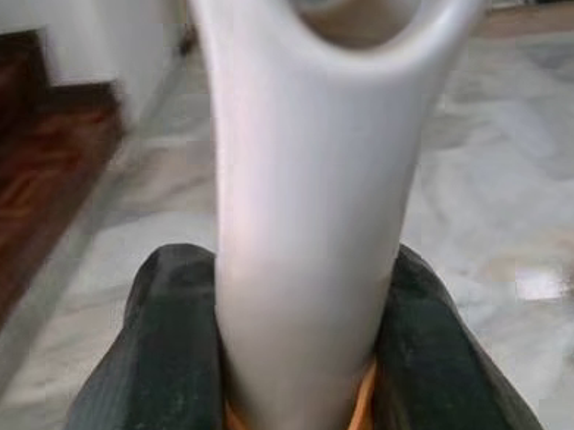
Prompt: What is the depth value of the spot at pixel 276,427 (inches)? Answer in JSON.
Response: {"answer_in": 2.8}

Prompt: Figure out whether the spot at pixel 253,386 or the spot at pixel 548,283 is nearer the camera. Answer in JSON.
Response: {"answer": "spot at pixel 253,386"}

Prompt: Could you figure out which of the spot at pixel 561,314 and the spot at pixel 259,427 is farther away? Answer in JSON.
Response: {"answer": "spot at pixel 561,314"}

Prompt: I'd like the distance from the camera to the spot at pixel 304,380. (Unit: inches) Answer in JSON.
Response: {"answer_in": 2.7}

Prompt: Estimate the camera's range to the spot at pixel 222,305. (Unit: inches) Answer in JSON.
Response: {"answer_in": 2.7}

